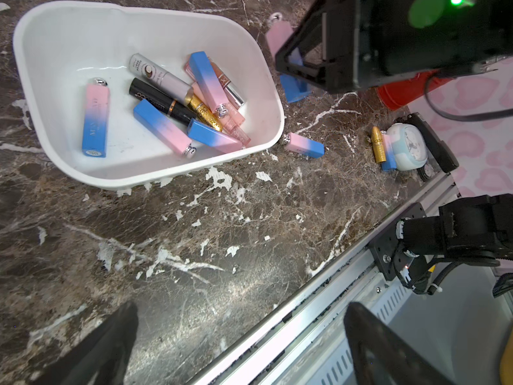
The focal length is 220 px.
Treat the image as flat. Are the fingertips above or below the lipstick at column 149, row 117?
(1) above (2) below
2
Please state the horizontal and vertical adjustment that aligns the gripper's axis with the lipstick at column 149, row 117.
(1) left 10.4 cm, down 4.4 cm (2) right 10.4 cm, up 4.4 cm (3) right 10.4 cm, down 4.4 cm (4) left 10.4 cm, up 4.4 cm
4
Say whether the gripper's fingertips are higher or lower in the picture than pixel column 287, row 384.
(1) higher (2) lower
1
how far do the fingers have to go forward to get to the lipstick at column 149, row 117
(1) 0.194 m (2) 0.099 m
1
